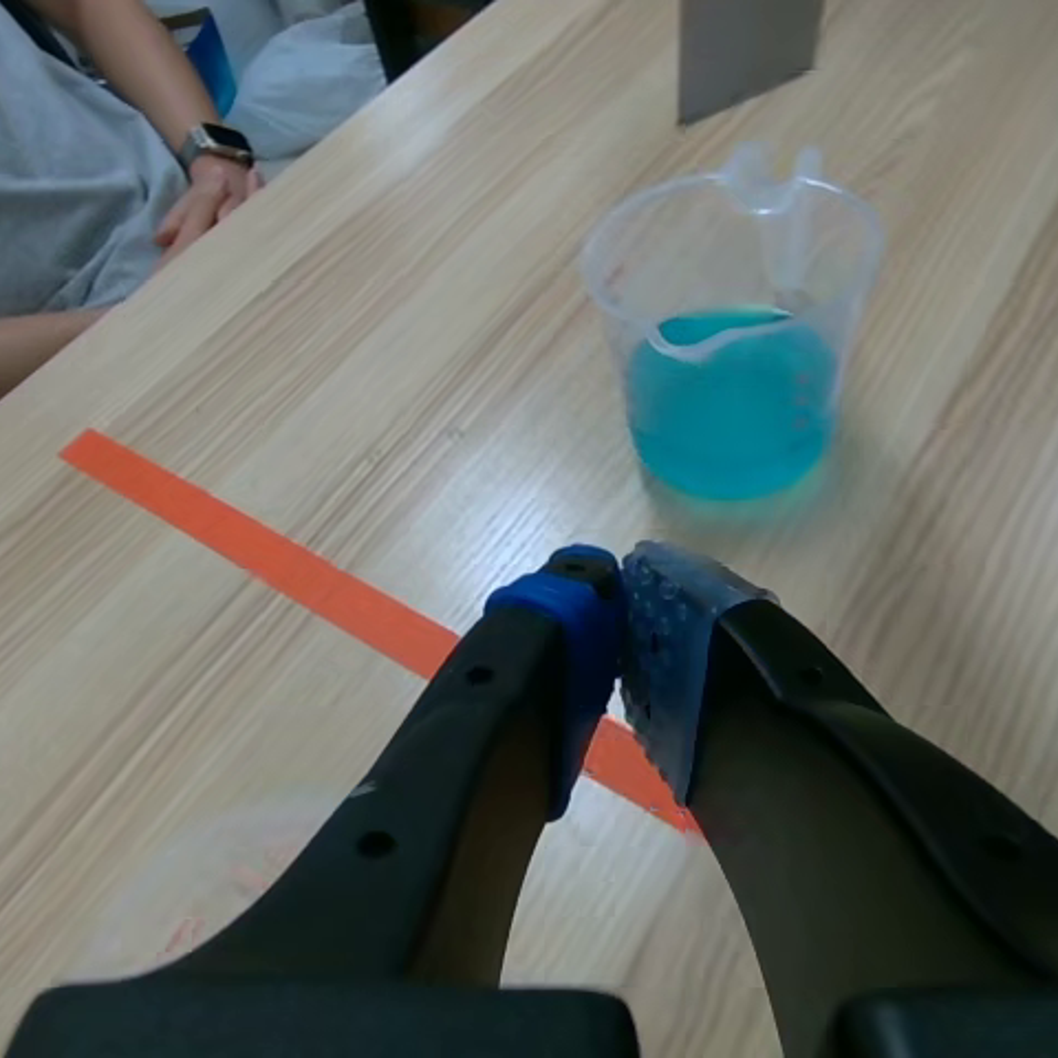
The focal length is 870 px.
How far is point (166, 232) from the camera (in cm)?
65.7
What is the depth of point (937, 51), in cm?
47.6
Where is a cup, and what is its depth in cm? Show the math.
Position in the image: (728, 276)
Edges: (708, 173), (800, 477)
Apparent size = sqrt((800 - 708)^2 + (477 - 173)^2) = 318 px
Actual size: about 11.1 cm
Depth = focal length * actual size / apparent size = 870 * 11.1 / 318 = 30.4 cm
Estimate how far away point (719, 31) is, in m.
0.215
